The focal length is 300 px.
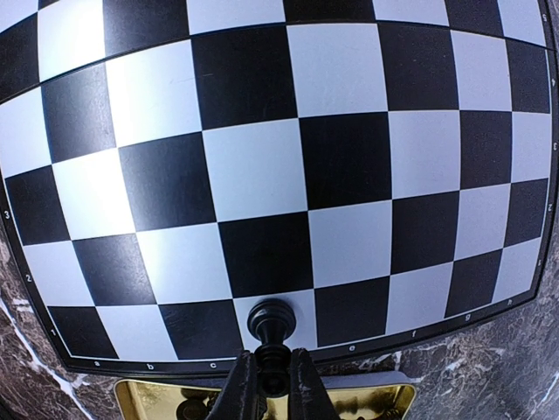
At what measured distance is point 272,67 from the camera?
8.9 centimetres

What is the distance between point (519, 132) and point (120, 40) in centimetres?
16.4

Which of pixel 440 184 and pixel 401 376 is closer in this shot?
pixel 440 184

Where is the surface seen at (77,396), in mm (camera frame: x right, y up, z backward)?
(-138, -131, -152)

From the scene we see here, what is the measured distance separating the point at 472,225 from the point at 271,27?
0.362 feet

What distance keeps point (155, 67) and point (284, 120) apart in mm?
47

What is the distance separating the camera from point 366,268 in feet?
0.36

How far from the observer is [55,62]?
0.08 metres

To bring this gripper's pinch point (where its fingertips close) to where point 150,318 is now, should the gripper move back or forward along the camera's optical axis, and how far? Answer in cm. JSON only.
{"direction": "forward", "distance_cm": 2.0}

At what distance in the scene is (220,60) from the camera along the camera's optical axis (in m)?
0.09

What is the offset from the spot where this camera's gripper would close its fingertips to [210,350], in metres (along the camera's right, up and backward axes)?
(-0.027, -0.009, -0.025)

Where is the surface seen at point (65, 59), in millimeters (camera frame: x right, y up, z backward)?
(-76, 56, -83)

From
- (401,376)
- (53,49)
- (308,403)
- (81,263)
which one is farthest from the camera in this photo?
(401,376)

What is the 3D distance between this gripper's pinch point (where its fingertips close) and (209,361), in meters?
0.04

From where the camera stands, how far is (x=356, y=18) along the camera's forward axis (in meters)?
0.08

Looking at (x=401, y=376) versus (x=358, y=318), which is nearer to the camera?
(x=358, y=318)

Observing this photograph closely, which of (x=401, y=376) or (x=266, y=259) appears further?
(x=401, y=376)

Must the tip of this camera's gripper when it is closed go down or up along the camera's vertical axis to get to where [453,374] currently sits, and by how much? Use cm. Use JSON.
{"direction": "down", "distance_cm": 6.1}

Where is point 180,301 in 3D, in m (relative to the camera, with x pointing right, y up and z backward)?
(-0.036, -0.036, -0.111)

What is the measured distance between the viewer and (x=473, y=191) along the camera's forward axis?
0.10 meters

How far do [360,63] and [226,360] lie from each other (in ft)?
0.42

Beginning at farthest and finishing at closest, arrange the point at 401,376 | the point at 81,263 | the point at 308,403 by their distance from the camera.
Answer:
1. the point at 401,376
2. the point at 81,263
3. the point at 308,403

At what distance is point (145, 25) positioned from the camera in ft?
0.27

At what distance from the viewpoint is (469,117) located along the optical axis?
9.5 cm

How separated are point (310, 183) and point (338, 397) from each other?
5.35 inches

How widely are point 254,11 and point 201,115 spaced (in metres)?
0.04

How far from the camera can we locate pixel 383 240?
107mm
